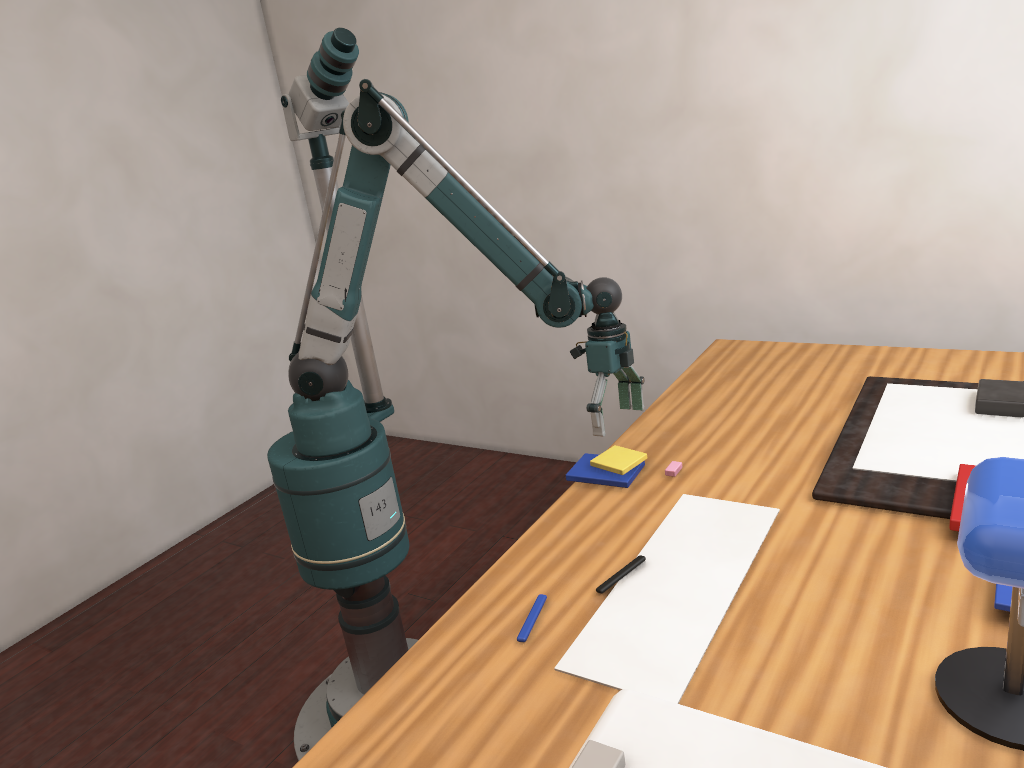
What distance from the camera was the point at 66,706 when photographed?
8.249ft

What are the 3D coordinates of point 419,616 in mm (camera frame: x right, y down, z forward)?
(-318, 799, 2693)

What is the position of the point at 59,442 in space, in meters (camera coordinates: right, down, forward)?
(-1.715, 0.222, 2.968)

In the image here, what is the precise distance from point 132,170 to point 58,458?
1165mm

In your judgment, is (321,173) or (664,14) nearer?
(321,173)

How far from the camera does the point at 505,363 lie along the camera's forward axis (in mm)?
3616

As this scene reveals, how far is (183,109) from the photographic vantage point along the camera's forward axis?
3.300m

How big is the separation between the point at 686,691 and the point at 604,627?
19.8 cm

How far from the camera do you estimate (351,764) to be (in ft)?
3.809

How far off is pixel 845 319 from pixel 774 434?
99.5 cm

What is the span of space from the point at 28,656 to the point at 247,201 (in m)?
2.050

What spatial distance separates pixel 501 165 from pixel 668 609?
2289 mm

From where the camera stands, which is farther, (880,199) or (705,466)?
(880,199)

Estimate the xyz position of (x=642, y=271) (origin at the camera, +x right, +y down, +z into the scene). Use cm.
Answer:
(51.3, -44.3, 308.1)

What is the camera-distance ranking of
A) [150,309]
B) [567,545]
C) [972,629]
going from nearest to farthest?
[972,629]
[567,545]
[150,309]

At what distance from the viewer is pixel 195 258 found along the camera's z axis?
11.155ft

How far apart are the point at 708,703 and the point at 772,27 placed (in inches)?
85.96

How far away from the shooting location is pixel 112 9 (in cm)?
301.7

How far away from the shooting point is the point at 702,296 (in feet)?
9.806

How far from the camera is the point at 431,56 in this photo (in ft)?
10.567

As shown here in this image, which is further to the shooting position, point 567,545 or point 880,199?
point 880,199

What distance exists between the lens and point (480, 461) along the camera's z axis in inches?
148.16

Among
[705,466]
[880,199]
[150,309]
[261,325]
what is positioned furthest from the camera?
[261,325]
